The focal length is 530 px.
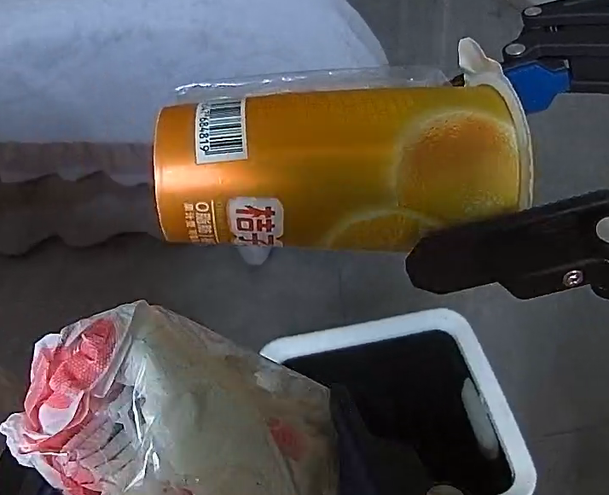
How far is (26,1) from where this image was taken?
2.224 feet

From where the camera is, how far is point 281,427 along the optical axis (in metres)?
0.087

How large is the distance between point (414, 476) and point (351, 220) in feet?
0.193

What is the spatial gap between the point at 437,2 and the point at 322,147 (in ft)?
7.812

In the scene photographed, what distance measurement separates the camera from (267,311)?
0.853m

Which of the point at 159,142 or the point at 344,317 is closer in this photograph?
the point at 159,142

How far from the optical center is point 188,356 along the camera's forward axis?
84mm

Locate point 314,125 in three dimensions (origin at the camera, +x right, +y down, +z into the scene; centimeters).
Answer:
(0.3, -2.8, 11.7)

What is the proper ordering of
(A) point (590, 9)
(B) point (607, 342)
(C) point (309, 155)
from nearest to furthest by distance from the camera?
1. (C) point (309, 155)
2. (A) point (590, 9)
3. (B) point (607, 342)

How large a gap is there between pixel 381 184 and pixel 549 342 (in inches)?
32.51

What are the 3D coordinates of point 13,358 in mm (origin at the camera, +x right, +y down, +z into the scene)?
(-483, 187, 769)

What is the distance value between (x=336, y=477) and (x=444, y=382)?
41.7 cm

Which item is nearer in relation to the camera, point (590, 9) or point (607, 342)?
point (590, 9)

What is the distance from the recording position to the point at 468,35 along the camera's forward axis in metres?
1.841

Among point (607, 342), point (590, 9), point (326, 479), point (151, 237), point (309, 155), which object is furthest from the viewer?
point (151, 237)

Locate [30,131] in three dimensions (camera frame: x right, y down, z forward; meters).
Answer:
(-0.419, -0.187, 0.724)

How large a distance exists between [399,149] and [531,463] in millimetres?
357

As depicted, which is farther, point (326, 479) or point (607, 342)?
point (607, 342)

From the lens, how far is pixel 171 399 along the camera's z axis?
0.075 meters

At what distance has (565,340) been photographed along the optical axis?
82.0cm

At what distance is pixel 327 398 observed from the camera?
107 mm

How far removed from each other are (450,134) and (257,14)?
2.034 feet

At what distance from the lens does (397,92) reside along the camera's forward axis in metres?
0.121
